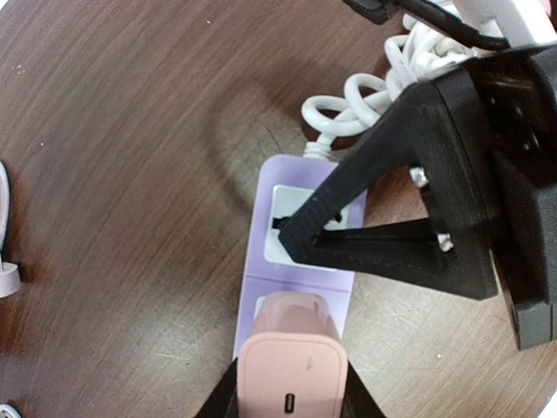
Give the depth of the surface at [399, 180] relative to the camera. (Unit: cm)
About 15.8 cm

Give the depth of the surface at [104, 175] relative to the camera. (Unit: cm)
About 15.9 cm

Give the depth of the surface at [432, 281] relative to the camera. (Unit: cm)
About 8.3 cm

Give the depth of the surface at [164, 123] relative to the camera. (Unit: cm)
About 16.0 cm

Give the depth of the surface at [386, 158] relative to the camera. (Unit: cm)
About 7.2 cm

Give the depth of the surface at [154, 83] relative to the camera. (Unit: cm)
About 16.1 cm

